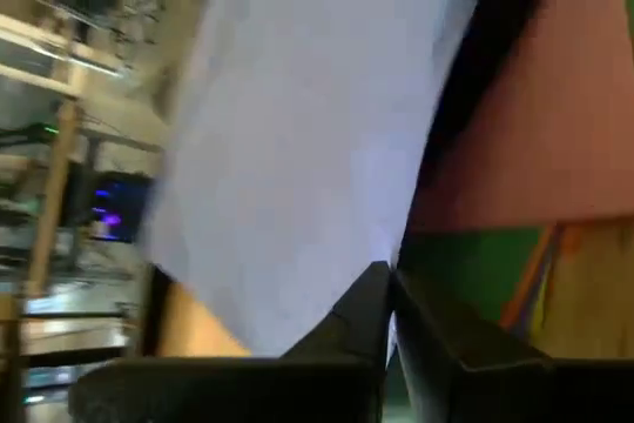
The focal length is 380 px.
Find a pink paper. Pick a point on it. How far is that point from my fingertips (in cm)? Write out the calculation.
Where the fingertips would meet: pixel (388, 281), depth ~ 11.0 cm
Pink paper: pixel (544, 165), depth ~ 12.1 cm
Forward = object depth - fingertip depth = 12.1 - 11.0 = 1.1 cm
Right of the fingertips ~ 5.1 cm
Down from the fingertips ~ -3.5 cm
Straight-line distance = sqrt(forward**2 + right**2 + down**2) = sqrt(1.1**2 + 5.1**2 + (-3.5)**2) = 6.3 cm
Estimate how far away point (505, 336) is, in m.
0.064
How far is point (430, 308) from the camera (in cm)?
7.5
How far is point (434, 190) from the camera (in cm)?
14.9
